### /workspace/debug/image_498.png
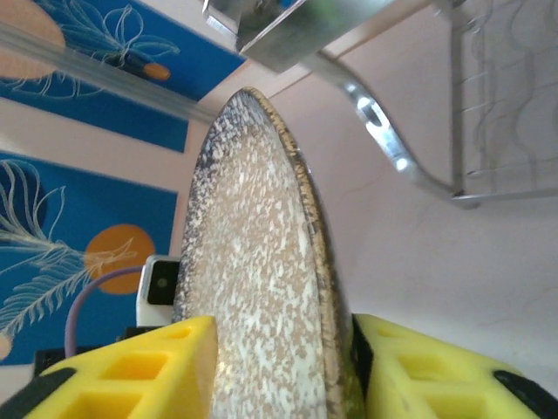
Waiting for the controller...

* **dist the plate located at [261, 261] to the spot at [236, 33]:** 15cm
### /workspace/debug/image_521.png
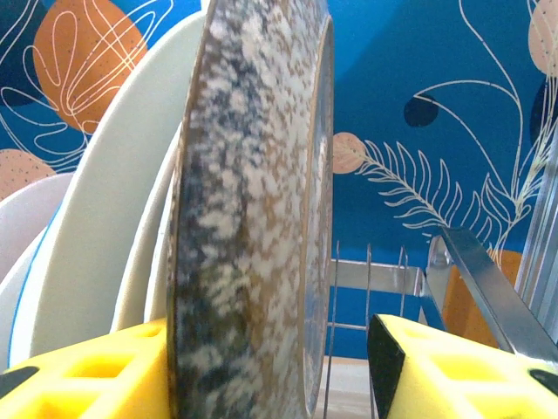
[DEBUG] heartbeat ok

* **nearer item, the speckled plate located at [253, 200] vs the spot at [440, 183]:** the speckled plate located at [253, 200]
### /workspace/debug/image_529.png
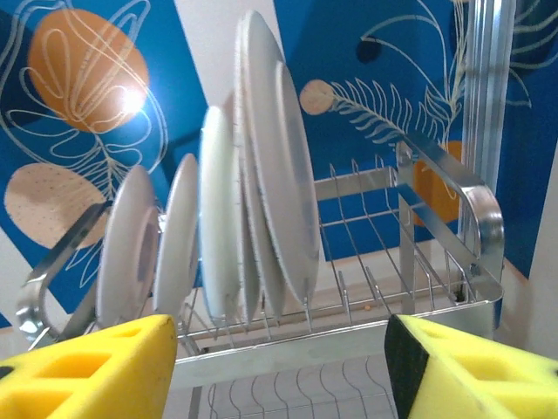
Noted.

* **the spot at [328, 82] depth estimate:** 49cm
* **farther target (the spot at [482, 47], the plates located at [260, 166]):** the spot at [482, 47]
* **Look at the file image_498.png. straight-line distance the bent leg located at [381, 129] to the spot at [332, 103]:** 39cm
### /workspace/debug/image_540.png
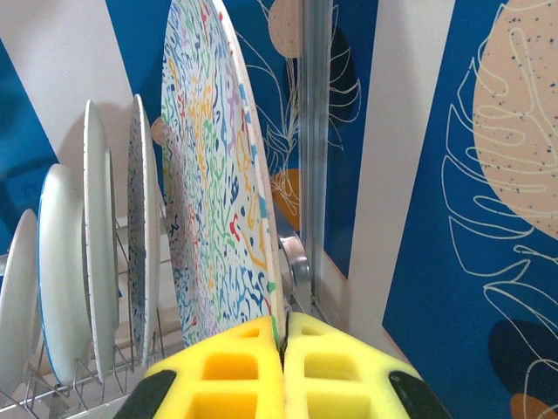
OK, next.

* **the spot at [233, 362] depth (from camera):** 7cm
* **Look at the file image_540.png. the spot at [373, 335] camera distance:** 62cm
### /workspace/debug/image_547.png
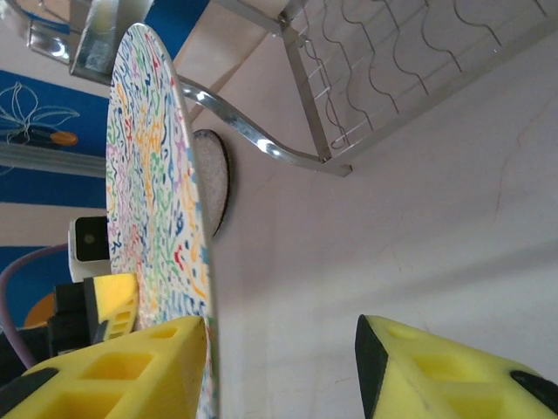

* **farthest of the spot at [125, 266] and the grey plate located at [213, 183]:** the grey plate located at [213, 183]
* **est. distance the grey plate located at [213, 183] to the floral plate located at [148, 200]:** 55cm
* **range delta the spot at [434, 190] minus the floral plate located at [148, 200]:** 21cm
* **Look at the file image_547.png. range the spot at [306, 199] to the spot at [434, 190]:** 21cm
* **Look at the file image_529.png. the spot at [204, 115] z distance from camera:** 51cm
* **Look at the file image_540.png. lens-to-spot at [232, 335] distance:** 8cm
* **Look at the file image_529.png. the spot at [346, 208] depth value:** 60cm
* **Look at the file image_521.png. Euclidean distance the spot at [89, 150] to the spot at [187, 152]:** 4cm
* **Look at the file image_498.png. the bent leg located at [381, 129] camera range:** 32cm
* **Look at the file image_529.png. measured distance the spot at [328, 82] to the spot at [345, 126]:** 7cm
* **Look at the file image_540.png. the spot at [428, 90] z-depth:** 36cm
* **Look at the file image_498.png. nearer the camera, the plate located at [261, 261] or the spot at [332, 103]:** the plate located at [261, 261]
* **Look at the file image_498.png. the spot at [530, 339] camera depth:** 36cm
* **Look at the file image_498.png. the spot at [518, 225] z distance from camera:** 38cm
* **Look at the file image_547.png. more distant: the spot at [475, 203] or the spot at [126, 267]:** the spot at [475, 203]
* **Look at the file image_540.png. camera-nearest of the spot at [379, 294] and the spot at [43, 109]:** the spot at [43, 109]
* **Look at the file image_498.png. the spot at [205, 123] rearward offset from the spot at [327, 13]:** 81cm
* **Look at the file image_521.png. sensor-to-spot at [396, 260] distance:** 44cm
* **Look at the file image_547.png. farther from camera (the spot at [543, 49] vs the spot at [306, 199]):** the spot at [306, 199]
